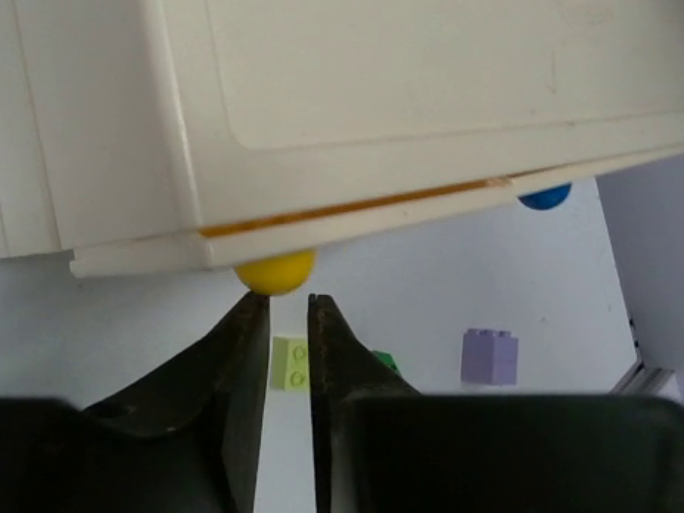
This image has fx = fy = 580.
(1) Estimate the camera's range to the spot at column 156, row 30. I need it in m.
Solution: 0.080 m.
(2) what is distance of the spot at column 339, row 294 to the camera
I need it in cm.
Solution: 41.0 cm.
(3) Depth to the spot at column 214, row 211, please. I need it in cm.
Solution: 8.8 cm.
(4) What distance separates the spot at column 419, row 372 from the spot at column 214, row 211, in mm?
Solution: 393 mm.
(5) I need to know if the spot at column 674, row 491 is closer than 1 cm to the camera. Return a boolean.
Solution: False
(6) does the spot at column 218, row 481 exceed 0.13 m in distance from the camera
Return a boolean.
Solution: False
